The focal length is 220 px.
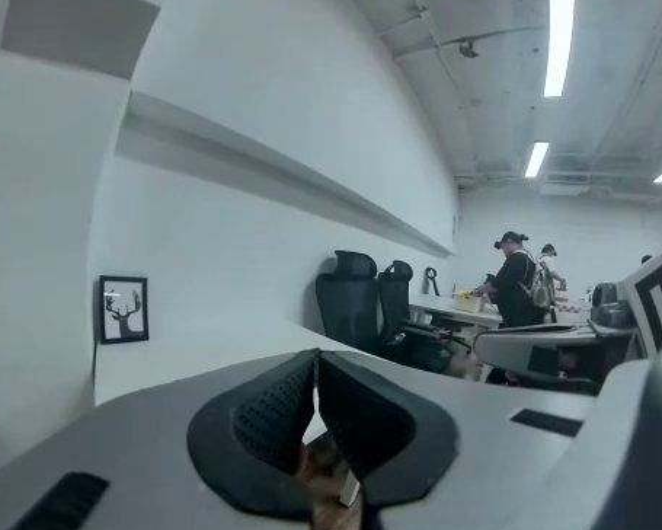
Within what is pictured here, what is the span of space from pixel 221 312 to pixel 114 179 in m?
0.617

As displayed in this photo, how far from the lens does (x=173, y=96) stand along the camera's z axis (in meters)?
0.435

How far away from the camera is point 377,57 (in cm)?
136.6

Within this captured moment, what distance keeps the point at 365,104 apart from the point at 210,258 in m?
1.356

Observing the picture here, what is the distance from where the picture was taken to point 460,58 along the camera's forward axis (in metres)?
1.518

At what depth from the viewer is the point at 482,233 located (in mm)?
4331

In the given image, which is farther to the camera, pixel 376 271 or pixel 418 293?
pixel 418 293

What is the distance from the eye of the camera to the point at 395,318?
1703 millimetres

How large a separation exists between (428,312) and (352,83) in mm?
1945

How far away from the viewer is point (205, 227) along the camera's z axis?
0.740m

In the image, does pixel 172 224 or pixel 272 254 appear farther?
pixel 272 254

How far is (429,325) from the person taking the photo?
1.383 meters

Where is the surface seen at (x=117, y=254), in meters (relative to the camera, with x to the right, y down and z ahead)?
(-0.659, -0.019, 0.507)

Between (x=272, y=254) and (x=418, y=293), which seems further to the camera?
(x=418, y=293)

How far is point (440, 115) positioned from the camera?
97.75 inches

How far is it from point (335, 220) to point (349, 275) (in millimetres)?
359

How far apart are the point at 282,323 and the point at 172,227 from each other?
65.0 centimetres

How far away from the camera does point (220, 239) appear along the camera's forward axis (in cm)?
79.1

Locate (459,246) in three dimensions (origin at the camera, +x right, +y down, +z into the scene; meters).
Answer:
(2.898, -0.370, 4.626)

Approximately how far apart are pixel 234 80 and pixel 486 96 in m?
3.015

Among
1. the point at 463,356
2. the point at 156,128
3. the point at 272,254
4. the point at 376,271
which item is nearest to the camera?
the point at 156,128

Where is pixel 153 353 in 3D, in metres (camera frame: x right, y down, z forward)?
(-0.513, 0.272, 0.515)

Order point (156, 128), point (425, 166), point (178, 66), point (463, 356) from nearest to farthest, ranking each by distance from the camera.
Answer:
1. point (178, 66)
2. point (156, 128)
3. point (425, 166)
4. point (463, 356)
